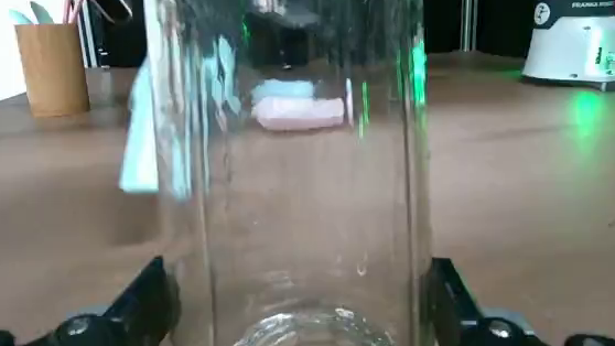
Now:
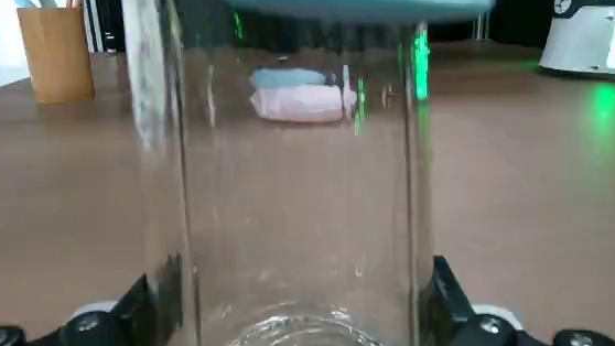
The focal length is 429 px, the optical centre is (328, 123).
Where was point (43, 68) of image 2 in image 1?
[40, 83]
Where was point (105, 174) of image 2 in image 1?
[103, 182]
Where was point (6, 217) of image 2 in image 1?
[8, 222]
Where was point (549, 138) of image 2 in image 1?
[529, 141]
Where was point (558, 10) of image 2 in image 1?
[538, 21]
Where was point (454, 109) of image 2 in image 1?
[440, 117]
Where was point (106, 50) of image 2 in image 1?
[100, 65]
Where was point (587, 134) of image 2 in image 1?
[565, 138]
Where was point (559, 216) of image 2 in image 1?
[533, 211]
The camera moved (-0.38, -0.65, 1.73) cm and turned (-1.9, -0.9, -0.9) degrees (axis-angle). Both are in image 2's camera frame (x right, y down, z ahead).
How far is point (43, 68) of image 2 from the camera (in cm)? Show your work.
Same point in image 1: (40, 83)
Lens distortion: small
With the camera's turn undone = (40, 83) rotated by (1.9, 0.9, 0.9) degrees = (49, 65)
Disparity in x = 49 - 43 = 6 px, too small to triangulate
Depth ~ 58.0 cm
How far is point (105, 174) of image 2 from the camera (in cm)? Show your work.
Same point in image 1: (103, 182)
Lens distortion: small
With the camera's turn undone = (103, 182) rotated by (1.9, 0.9, 0.9) degrees = (112, 164)
Disparity in y = 164 - 174 = -10 px
Pixels from centre = 164 - 123 = 41 px
Depth = (focal length * move down - pixels from centre * move ahead) / disparity = (429 * (-0.65) - 41 * 1.73) / (-10) = (-278.85 - 70.93) / (-10) = -349.78 / (-10) = 35.0 cm
